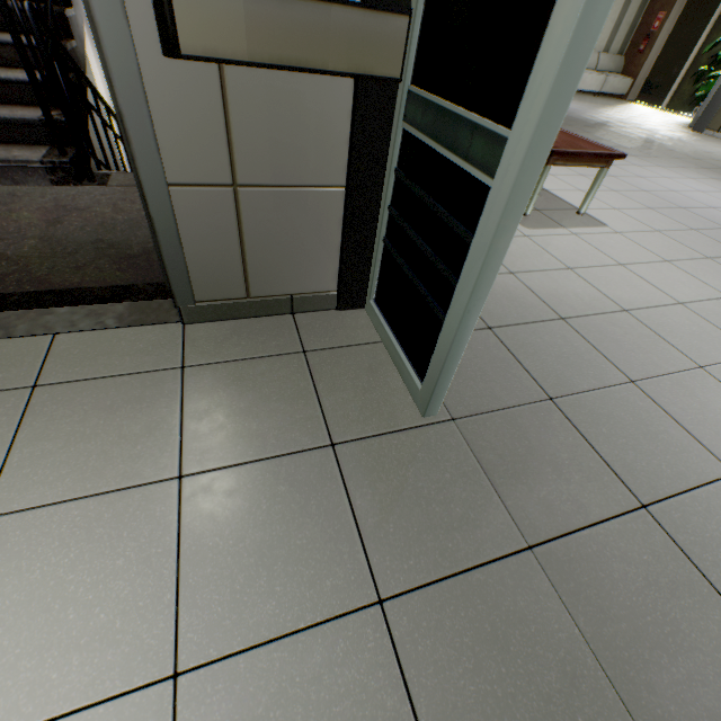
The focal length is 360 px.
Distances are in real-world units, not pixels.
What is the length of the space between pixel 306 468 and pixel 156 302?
117 cm

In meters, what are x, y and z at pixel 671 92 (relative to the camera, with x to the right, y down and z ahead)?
(9.87, -8.48, 11.42)

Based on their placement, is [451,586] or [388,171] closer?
[451,586]

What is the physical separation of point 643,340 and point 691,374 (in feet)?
0.89

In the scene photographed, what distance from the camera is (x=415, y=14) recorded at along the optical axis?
3.64ft

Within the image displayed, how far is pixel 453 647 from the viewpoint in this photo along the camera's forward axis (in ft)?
3.00

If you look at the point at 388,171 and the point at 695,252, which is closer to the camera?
the point at 388,171

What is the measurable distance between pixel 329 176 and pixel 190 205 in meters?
0.54

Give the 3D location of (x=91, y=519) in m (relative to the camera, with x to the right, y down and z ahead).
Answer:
(-0.77, 0.45, 1.03)

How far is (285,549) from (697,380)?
2.11 meters

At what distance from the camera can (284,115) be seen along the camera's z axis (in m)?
1.24

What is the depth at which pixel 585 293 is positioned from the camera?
232cm

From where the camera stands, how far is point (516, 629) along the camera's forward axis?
96 centimetres

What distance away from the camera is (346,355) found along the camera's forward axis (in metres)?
1.64

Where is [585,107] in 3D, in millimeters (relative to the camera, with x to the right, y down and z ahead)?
(6079, -6840, 9750)

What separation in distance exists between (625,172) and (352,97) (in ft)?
17.5

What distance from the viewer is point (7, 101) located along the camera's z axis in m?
2.60

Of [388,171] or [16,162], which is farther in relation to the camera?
[16,162]

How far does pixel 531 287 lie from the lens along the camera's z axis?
2291mm

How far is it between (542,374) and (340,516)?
3.84 feet

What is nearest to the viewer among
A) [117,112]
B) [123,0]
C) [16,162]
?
[123,0]

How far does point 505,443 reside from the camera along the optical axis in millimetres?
1393

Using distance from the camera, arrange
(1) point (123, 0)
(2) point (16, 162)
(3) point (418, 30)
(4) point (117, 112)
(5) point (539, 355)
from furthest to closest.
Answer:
(2) point (16, 162)
(5) point (539, 355)
(4) point (117, 112)
(3) point (418, 30)
(1) point (123, 0)
